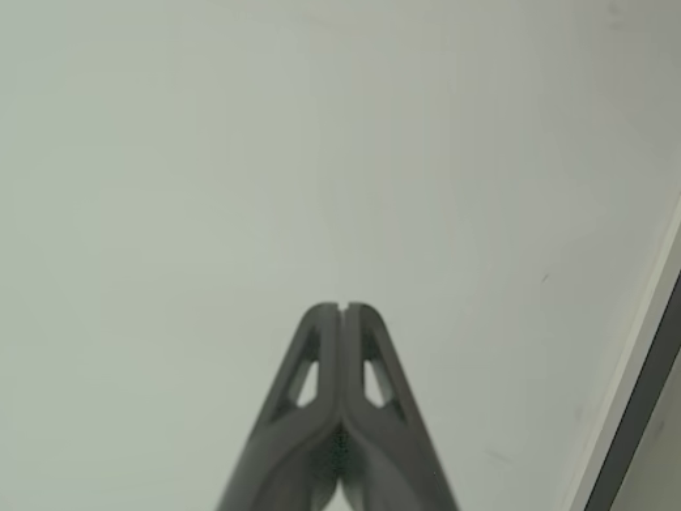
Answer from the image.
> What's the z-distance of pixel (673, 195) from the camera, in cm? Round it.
70 cm
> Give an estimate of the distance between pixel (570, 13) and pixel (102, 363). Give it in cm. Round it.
62 cm
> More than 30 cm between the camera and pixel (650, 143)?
Yep
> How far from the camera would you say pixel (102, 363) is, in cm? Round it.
75 cm
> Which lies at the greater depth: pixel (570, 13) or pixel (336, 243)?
Pixel (336, 243)
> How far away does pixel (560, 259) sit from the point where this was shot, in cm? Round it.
72 cm
